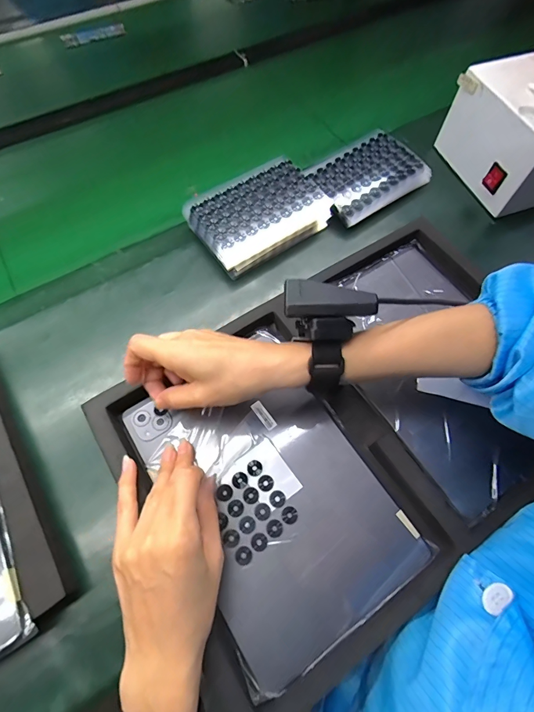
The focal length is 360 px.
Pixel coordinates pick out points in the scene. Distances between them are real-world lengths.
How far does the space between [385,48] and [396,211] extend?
1.145 ft

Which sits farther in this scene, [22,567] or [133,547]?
[22,567]

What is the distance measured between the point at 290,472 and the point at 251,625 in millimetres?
118

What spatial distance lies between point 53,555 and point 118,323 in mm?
227

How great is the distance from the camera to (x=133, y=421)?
341mm

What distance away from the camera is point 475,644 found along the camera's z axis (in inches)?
8.29

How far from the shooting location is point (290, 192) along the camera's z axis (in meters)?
0.438

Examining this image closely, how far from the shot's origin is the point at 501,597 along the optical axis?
0.223m

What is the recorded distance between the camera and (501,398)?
0.291 meters

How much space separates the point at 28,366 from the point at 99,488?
0.503ft

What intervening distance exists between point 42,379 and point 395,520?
37.0 cm

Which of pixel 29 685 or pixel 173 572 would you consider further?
pixel 29 685

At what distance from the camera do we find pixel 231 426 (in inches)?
13.53

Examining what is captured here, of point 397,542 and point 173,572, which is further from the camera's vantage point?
point 397,542

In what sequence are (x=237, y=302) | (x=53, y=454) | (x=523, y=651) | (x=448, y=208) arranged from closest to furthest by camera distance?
(x=523, y=651) → (x=53, y=454) → (x=237, y=302) → (x=448, y=208)

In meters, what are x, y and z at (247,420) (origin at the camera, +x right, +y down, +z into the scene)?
(-0.019, 0.061, 0.344)

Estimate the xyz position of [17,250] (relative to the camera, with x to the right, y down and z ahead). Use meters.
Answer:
(-0.324, -0.137, 0.466)

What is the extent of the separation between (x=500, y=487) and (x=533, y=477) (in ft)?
0.100

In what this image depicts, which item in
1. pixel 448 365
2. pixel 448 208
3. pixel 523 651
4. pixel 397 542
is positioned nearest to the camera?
pixel 523 651

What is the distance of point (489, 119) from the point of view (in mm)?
436

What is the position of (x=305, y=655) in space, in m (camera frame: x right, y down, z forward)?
(0.029, 0.226, 0.272)

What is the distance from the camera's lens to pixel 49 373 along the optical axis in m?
0.377

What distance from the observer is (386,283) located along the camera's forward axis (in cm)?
40.6
